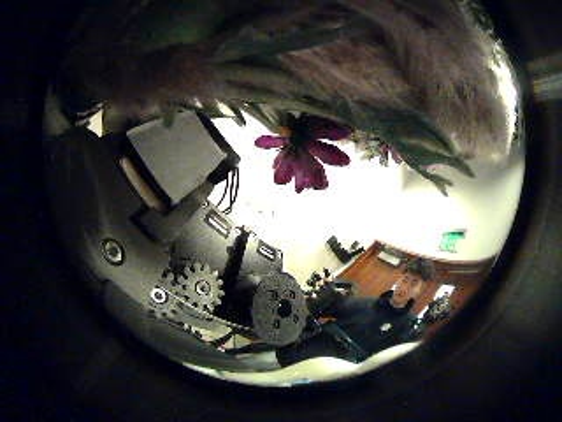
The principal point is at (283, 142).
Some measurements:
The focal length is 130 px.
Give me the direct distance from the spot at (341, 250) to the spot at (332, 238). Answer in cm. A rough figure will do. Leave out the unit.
20
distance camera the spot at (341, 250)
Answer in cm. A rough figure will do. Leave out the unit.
111
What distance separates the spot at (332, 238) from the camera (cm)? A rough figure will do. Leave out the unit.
117
